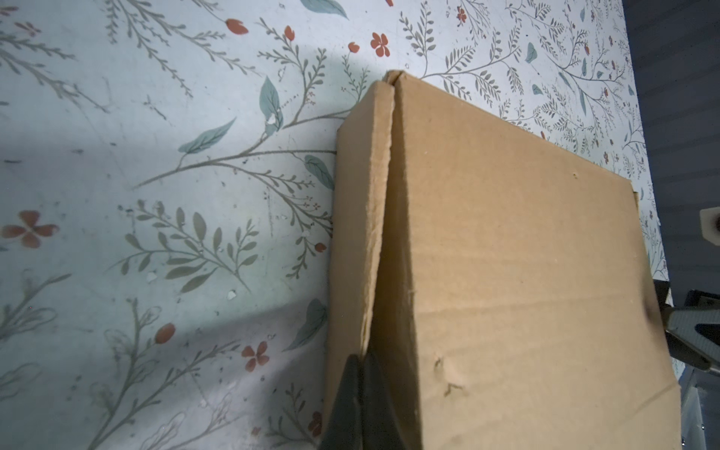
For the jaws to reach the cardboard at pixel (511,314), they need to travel 68mm right, 4mm up and 22mm forward.
